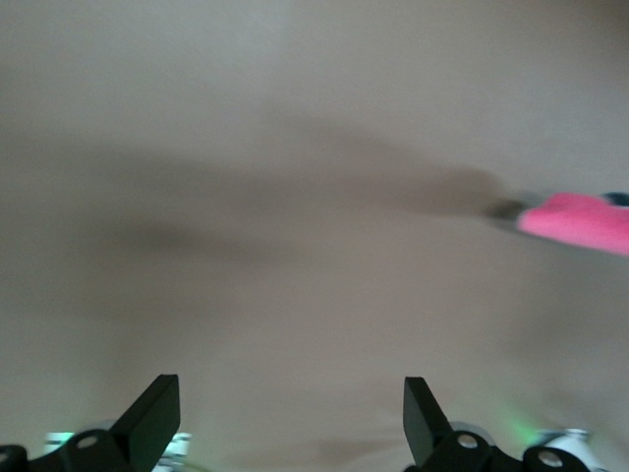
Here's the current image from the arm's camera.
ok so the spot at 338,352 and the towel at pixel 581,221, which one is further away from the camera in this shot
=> The spot at 338,352
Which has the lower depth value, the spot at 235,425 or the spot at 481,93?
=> The spot at 481,93
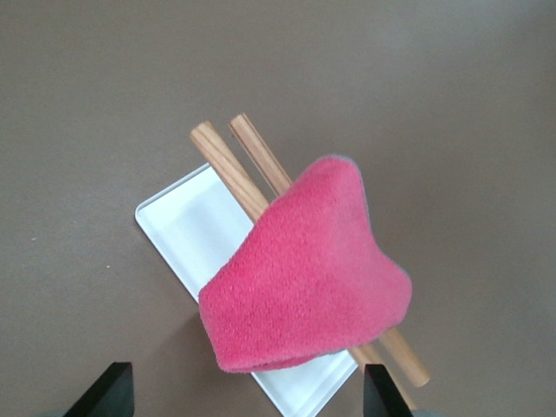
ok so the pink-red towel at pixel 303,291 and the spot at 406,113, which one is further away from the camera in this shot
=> The spot at 406,113
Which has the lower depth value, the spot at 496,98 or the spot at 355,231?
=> The spot at 355,231
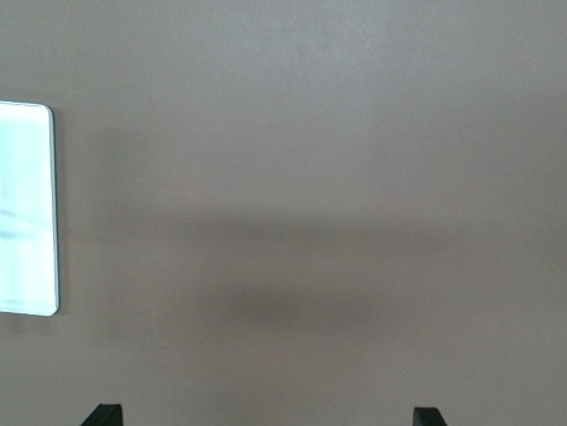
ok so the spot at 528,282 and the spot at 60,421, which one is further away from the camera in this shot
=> The spot at 60,421
